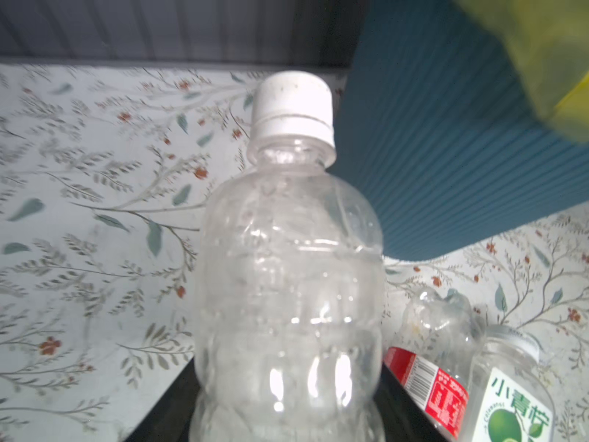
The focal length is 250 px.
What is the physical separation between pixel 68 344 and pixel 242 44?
1.402 ft

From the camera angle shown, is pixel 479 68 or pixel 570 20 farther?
pixel 479 68

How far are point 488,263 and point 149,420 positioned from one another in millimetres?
371

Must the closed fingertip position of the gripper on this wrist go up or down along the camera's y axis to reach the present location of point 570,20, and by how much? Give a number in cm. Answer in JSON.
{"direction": "up", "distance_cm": 11.0}

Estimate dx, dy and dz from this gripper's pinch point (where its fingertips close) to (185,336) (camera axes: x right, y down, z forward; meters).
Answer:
(-0.094, 0.047, 0.126)

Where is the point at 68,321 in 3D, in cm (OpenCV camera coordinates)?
(-19.8, 8.2, 20.7)

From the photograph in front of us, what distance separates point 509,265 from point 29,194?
1.807ft

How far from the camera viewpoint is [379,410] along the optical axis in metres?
0.070

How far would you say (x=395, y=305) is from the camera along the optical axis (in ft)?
0.879

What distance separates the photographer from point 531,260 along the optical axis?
0.327 meters

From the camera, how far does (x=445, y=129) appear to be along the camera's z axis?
0.144m

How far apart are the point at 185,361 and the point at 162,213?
0.465 ft

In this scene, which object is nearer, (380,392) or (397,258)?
(380,392)

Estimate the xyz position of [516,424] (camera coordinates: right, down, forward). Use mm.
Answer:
(173, 149, 202)

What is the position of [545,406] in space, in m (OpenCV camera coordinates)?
(0.203, 0.140, 0.211)

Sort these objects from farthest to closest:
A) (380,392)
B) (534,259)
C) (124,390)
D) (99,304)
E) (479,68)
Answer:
(534,259) → (99,304) → (124,390) → (479,68) → (380,392)

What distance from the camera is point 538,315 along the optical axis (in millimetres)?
295

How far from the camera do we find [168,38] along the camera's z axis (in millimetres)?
367

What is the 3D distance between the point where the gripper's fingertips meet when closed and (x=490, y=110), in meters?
0.146

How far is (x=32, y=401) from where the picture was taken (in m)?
0.181

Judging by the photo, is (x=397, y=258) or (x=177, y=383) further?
(x=397, y=258)

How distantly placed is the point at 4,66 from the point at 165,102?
21.0cm

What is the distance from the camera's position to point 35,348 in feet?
0.639

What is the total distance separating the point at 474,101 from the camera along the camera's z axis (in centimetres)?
12.6

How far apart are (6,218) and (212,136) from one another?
22.3cm

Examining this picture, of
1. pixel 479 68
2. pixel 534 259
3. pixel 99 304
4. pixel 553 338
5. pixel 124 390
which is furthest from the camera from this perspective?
pixel 534 259

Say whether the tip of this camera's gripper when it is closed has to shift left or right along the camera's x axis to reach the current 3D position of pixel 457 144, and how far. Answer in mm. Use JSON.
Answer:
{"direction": "right", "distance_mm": 98}
